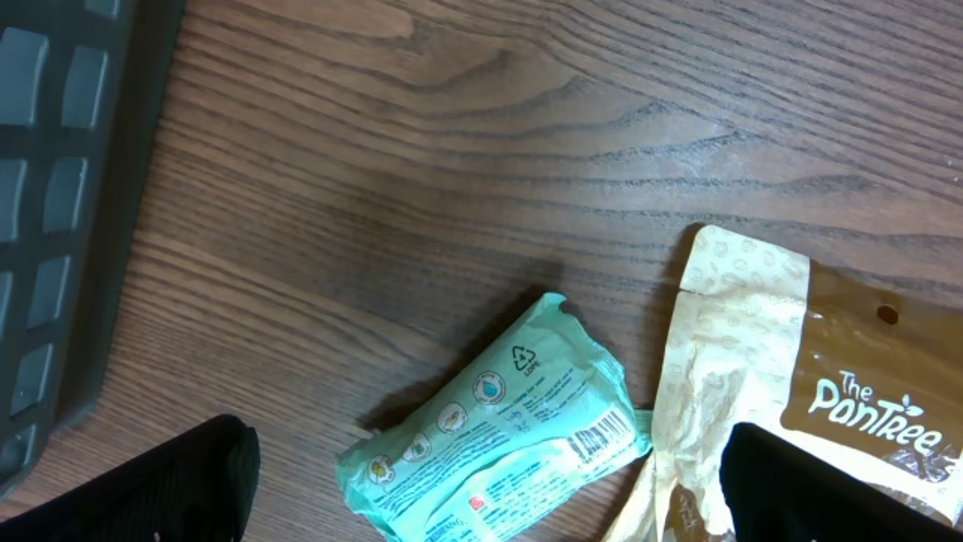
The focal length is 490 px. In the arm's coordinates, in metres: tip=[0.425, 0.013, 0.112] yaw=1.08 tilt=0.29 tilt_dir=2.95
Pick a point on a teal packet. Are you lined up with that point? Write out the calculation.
Teal packet: at (489, 444)
Going straight down, the gripper lands at: (505, 301)
Offset right in the image ≈ -0.004 m
Offset up in the image ≈ -0.054 m
Image right, in the arm's axes = (cos(yaw), sin(yaw)) = (cos(1.08), sin(1.08)) = (0.471, 0.882)
Image up, in the arm's axes = (-sin(yaw), cos(yaw)) = (-0.882, 0.471)
Move = offset right · image right + offset up · image up = -0.004 · (0.471, 0.882) + (-0.054) · (-0.882, 0.471) = (0.046, -0.029) m
Target = tip + move = (0.425, 0.013) + (0.046, -0.029) = (0.471, -0.016) m
Length of the move = √(0.046² + (-0.029)²) = 0.054 m
Lined up (within 0.02 m)? 0.054 ≥ 0.02, so no
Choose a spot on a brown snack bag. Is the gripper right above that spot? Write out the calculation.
Brown snack bag: at (783, 392)
Going straight down, the gripper lands at: (505, 301)
Offset right in the image ≈ 0.100 m
Offset up in the image ≈ -0.021 m
Image right, in the arm's axes = (cos(yaw), sin(yaw)) = (cos(1.08), sin(1.08)) = (0.471, 0.882)
Image up, in the arm's axes = (-sin(yaw), cos(yaw)) = (-0.882, 0.471)
Move = offset right · image right + offset up · image up = 0.100 · (0.471, 0.882) + (-0.021) · (-0.882, 0.471) = (0.066, 0.078) m
Target = tip + move = (0.425, 0.013) + (0.066, 0.078) = (0.491, 0.091) m
Length of the move = √(0.066² + 0.078²) = 0.102 m
Lined up (within 0.02 m)? 0.102 ≥ 0.02, so no
